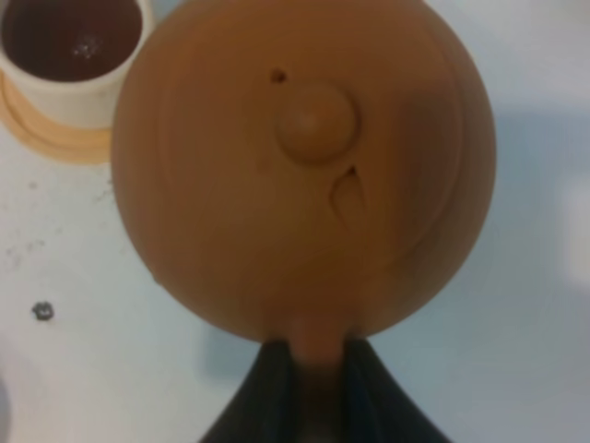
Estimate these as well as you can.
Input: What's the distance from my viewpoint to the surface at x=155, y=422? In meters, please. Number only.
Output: 0.208
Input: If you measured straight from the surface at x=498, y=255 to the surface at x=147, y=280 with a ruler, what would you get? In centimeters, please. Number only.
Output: 14.3
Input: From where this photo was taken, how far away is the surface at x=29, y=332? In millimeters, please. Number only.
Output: 209
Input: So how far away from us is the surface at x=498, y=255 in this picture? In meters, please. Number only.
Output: 0.235
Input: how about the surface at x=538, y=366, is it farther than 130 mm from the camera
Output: Yes.
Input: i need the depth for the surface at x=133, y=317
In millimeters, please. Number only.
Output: 214
